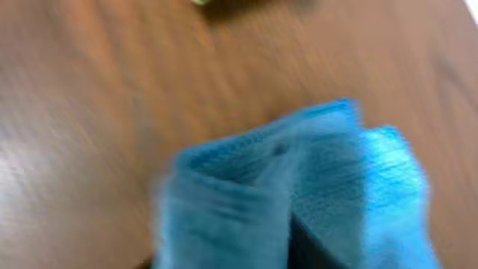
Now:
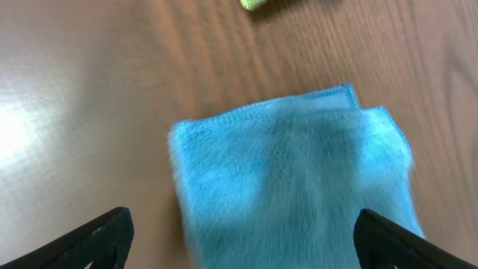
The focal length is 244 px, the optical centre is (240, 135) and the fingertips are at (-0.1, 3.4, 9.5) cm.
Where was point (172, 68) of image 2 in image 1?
[98, 83]
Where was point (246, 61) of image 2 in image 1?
[202, 73]
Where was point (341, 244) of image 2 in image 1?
out of view
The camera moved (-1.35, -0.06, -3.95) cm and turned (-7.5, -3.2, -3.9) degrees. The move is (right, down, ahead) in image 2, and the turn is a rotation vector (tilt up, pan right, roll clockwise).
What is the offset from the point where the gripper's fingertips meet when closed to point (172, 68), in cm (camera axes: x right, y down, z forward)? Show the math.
In image 1: (98, 83)
Lens distortion: small
Corrected for the turn = (98, 83) rotated by (7.5, 3.2, 3.9) degrees = (115, 41)
Shift in x = 115 - 172 = -57 px
Pixels from centre = 115 - 240 = -125 px
Depth = (focal length * move right - pixels from centre * move ahead) / shift = (244 * (-1.35) - (-125) * (-3.95)) / (-57) = (-329.4 - 493.75) / (-57) = -823.15 / (-57) = 14.4 cm
Right of the camera = (x - centre x) * depth / focal length = (172 - 240) * 14.4 / 244 = -4.0 cm
Down from the camera = (y - centre y) * depth / focal length = (68 - 135) * 14.4 / 244 = -4.0 cm
Offset = (right, down, depth) - fingertips = (-4.0, -4.0, 14.4) - (-0.1, 3.4, 9.5) = (-3.9, -7.4, 4.9) cm
Between the fingers? no
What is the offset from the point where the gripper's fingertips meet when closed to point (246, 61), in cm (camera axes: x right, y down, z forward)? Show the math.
In image 1: (202, 73)
Lens distortion: small
Corrected for the turn = (202, 73) rotated by (7.5, 3.2, 3.9) degrees = (220, 36)
Shift in x = 220 - 246 = -26 px
Pixels from centre = 220 - 240 = -20 px
Depth = (focal length * move right - pixels from centre * move ahead) / shift = (244 * (-1.35) - (-20) * (-3.95)) / (-26) = (-329.4 - 79) / (-26) = -408.4 / (-26) = 15.7 cm
Right of the camera = (x - centre x) * depth / focal length = (246 - 240) * 15.7 / 244 = 0.4 cm
Down from the camera = (y - centre y) * depth / focal length = (61 - 135) * 15.7 / 244 = -4.8 cm
Offset = (right, down, depth) - fingertips = (0.4, -4.8, 15.7) - (-0.1, 3.4, 9.5) = (0.5, -8.2, 6.2) cm
Between the fingers? no
